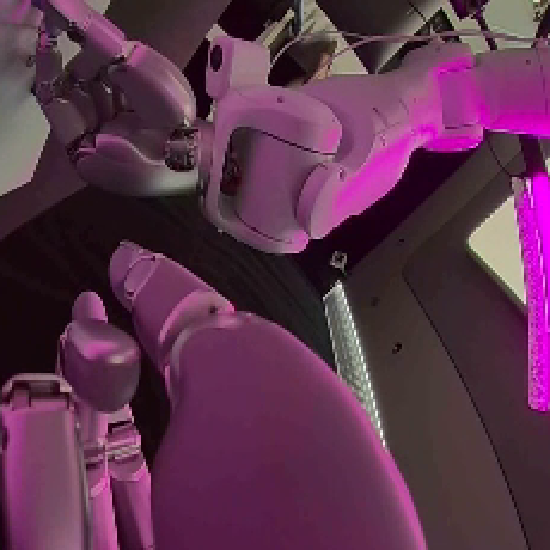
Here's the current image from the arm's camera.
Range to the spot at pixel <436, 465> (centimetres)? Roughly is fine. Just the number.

153

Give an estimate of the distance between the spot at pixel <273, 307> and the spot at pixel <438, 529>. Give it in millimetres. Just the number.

1483

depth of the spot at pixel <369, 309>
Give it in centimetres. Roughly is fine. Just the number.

273

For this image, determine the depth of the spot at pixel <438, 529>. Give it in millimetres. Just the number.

1310

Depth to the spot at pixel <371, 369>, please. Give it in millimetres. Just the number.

2285

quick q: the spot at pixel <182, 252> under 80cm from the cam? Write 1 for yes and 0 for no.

0

